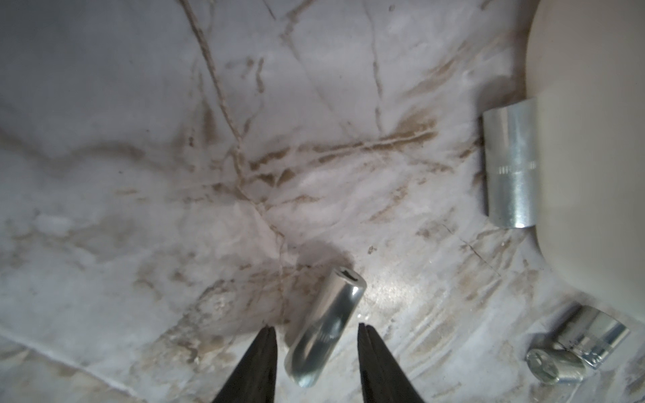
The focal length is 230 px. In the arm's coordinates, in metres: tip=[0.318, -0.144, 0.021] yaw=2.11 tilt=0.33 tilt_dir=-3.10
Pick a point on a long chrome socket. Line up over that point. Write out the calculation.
Long chrome socket: at (324, 324)
Spot straight below the gripper: (318, 337)
Error right in the image: about 0.001 m
Error up in the image: about 0.006 m
Image right, in the arm's axes = (cos(yaw), sin(yaw)) = (cos(2.11), sin(2.11)) = (-0.513, 0.858)
Image up, in the arm's axes = (-sin(yaw), cos(yaw)) = (-0.858, -0.513)
Move = error right * image right + error up * image up = 0.001 * (-0.513, 0.858) + 0.006 * (-0.858, -0.513) = (-0.006, -0.002) m
New position = tip + move = (0.318, -0.144) + (-0.006, -0.002) = (0.312, -0.146) m
Distance to move = sqrt((-0.006)^2 + (-0.002)^2) = 0.006 m
Already lined up (within 0.02 m)? 0.006 < 0.02, so yes
